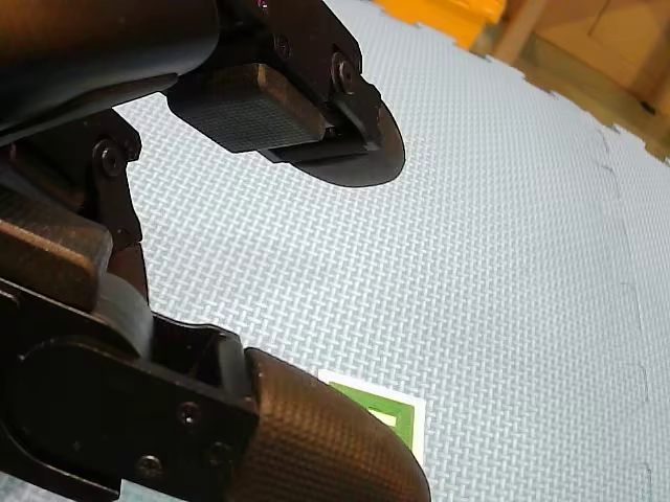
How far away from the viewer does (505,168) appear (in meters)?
0.378

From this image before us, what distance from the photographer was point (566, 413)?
0.874 feet

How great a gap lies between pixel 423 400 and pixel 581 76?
2.438 meters

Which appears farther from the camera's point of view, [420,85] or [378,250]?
[420,85]

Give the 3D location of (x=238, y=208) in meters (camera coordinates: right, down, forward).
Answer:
(-0.020, -0.032, 0.293)

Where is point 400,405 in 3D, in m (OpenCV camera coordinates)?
(0.041, 0.042, 0.247)

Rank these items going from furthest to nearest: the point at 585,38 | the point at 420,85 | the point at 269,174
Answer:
the point at 585,38, the point at 420,85, the point at 269,174

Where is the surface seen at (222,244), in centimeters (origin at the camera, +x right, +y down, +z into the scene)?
(-2.5, -1.7, 27.6)

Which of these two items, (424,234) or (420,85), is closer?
(424,234)

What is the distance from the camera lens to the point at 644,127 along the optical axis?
7.318 ft

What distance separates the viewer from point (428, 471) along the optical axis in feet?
0.772

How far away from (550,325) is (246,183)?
150 mm

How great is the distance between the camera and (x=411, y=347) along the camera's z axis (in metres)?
0.268

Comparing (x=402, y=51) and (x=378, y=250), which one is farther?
(x=402, y=51)

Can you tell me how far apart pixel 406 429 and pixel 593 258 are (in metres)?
0.177

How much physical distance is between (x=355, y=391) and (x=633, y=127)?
7.814 feet

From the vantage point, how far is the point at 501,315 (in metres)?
0.296

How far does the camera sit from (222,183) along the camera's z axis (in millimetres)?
300

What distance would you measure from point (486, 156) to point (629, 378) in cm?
15.3

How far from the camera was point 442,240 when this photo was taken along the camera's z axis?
318 millimetres

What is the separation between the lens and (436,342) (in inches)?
10.78

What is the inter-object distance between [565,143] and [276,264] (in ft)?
0.838

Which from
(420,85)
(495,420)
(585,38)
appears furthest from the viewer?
(585,38)
